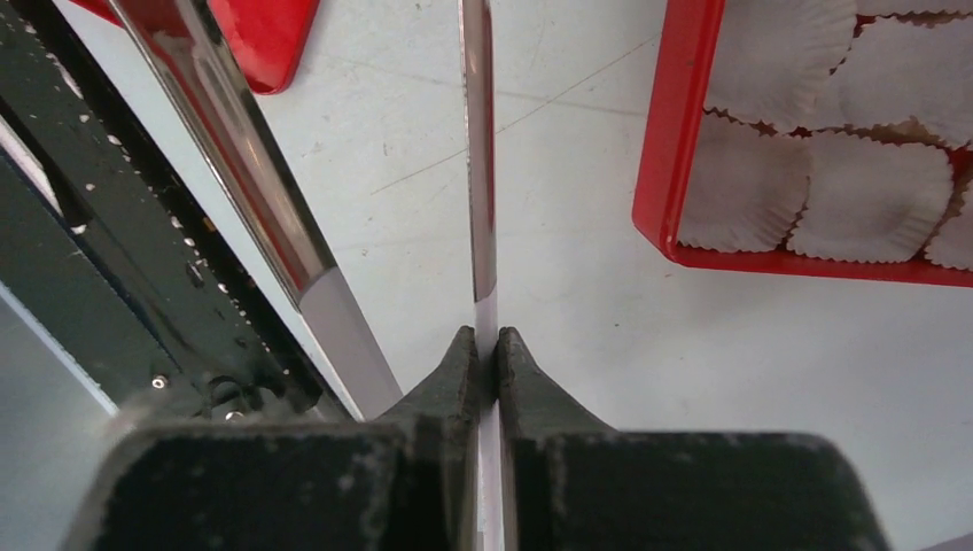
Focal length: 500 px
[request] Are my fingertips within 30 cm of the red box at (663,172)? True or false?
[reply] true
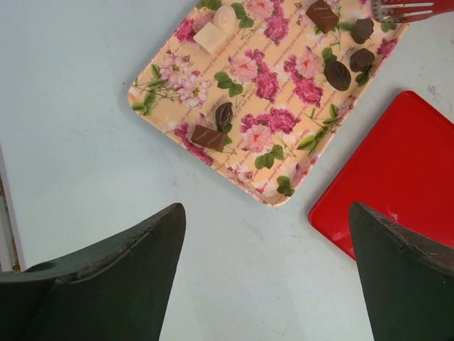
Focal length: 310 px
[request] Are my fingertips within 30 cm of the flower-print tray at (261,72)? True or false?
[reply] true
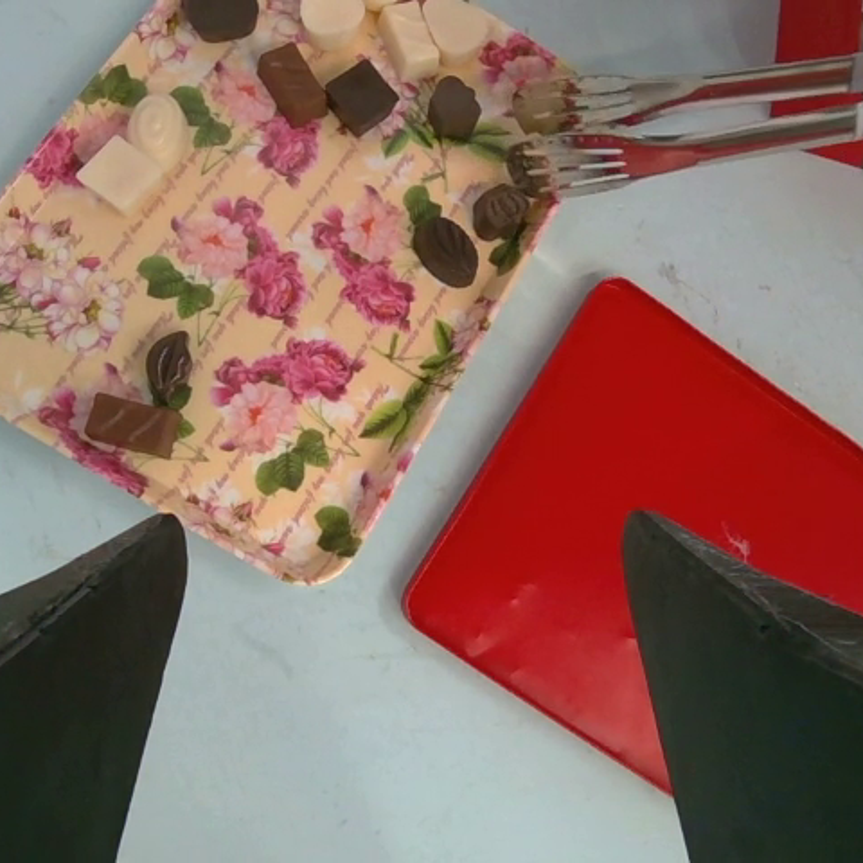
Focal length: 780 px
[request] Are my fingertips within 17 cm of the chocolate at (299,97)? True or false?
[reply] false
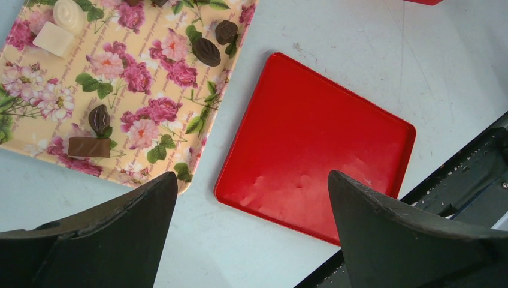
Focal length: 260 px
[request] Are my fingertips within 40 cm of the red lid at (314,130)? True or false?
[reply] true
